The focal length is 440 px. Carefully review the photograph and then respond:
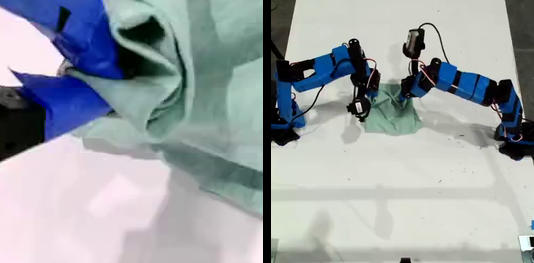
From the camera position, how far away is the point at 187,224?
17.8 centimetres

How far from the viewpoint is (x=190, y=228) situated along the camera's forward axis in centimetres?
17.7

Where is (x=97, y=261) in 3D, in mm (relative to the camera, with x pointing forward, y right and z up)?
(213, -16, -67)

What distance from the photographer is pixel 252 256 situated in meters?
0.162

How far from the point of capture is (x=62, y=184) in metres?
0.225

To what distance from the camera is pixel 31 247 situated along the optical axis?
242mm

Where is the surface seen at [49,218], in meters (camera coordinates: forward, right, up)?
(0.232, -0.042, -0.049)

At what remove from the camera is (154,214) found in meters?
0.189

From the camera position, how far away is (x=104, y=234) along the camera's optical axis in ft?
0.684

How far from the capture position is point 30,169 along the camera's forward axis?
0.789ft

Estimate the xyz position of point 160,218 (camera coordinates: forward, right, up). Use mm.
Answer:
(187, 12, -40)

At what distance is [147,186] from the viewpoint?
0.625 feet
